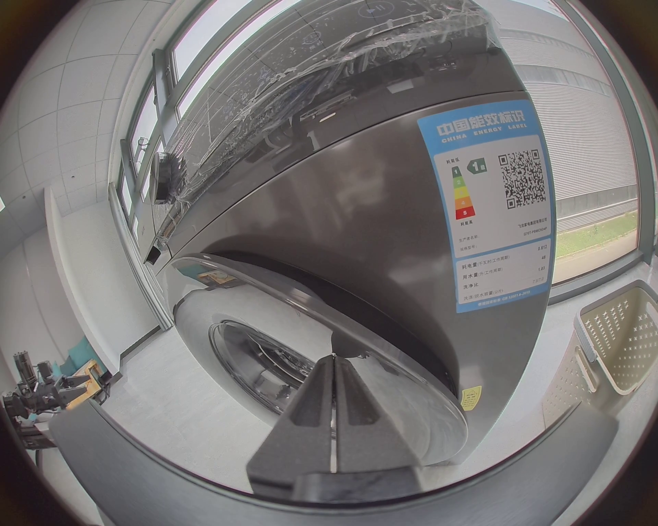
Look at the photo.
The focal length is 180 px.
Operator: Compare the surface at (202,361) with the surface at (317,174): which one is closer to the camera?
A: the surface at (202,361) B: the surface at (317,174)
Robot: B
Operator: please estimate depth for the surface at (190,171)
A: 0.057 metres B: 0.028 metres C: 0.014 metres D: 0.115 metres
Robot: D
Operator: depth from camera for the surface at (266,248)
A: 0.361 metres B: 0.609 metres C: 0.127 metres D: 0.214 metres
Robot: C
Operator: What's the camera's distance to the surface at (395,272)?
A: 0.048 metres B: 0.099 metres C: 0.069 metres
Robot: B
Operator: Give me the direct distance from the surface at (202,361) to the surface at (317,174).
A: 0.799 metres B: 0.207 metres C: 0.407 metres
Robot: C
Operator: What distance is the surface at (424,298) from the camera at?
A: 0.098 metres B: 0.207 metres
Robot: A
